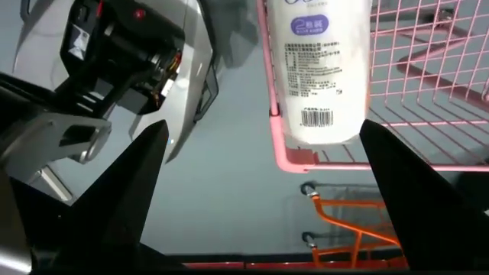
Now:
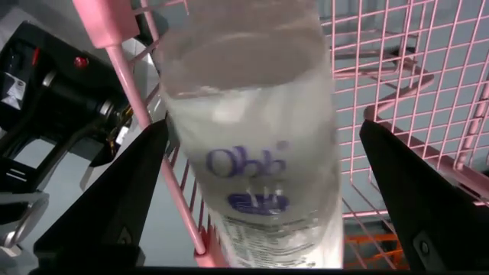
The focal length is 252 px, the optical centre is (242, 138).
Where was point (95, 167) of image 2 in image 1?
[144, 115]
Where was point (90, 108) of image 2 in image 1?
[142, 58]
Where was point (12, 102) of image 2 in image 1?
[77, 53]
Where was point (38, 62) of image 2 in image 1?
[101, 14]
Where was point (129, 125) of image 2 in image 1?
[174, 78]
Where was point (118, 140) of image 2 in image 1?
[163, 93]
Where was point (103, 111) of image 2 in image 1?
[154, 61]
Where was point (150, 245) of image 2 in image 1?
[182, 199]
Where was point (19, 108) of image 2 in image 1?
[82, 58]
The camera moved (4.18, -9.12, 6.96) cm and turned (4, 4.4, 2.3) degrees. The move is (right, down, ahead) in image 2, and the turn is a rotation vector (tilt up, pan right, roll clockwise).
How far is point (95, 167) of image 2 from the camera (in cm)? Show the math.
Match in image 1: (144, 115)
Lens distortion: small
Corrected for the turn = (144, 115) rotated by (-4, -4.4, -2.3) degrees = (121, 137)
Parallax in y = 137 - 167 = -30 px
Pixels from centre = 137 - 138 = -1 px
Depth = (focal length · move down - pixels from centre · move ahead) / parallax = (252 · (-9.12) - (-1) · 6.96) / (-30) = (-2298.24 - (-6.96)) / (-30) = -2291.28 / (-30) = 76.4 cm
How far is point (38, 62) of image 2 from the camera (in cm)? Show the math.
Match in image 1: (101, 14)
Lens distortion: small
Corrected for the turn = (101, 14) rotated by (-4, -4.4, -2.3) degrees = (75, 36)
Parallax in x = 75 - 38 = 37 px
Pixels from centre = 75 - 242 = -167 px
Depth = (focal length · move right - pixels from centre · move ahead) / parallax = (252 · 4.18 - (-167) · 6.96) / 37 = (1053.36 - (-1162.32)) / 37 = 2215.68 / 37 = 59.9 cm
